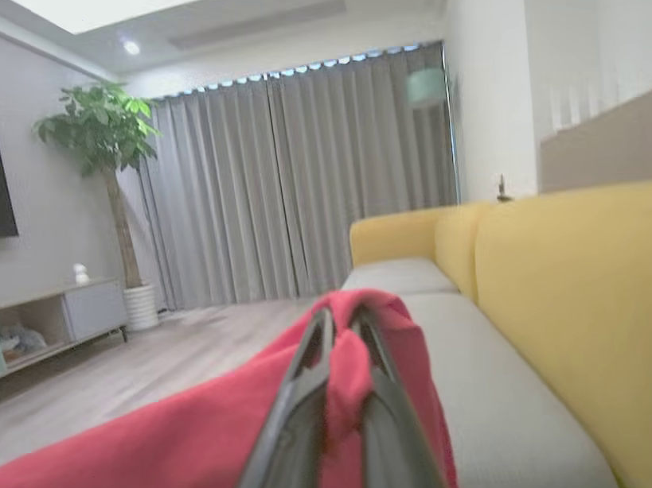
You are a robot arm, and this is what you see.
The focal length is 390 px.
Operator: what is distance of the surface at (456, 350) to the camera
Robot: Depth: 84.9 cm.
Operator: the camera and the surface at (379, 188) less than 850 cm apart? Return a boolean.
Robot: True
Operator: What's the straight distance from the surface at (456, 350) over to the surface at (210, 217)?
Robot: Roughly 328.5 cm.
